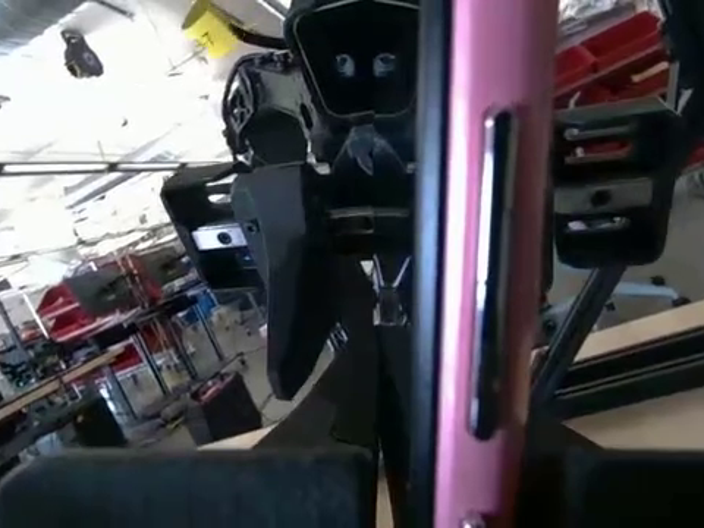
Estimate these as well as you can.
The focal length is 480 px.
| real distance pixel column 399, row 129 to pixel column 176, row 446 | 361 cm |
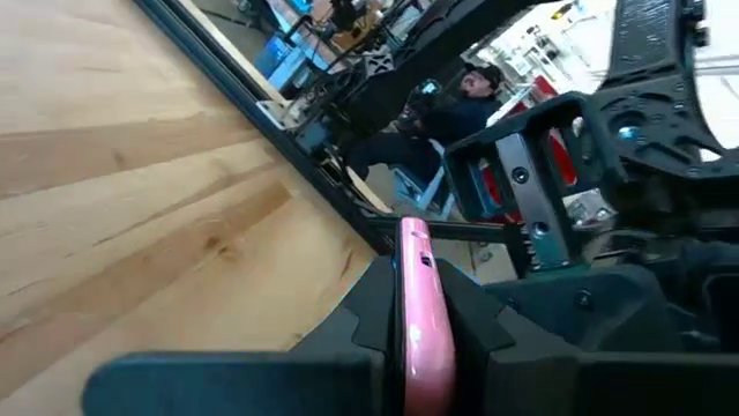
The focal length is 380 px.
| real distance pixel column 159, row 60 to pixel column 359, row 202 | 30 cm |
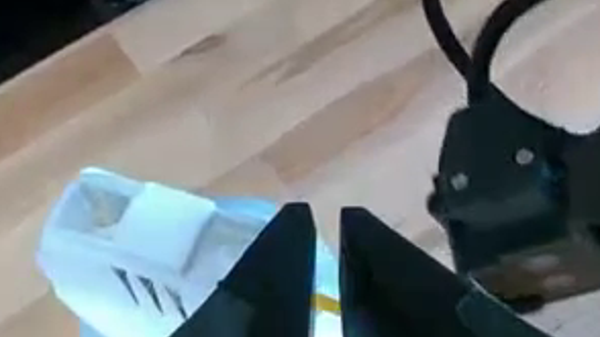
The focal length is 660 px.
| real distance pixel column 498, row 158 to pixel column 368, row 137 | 17 cm |
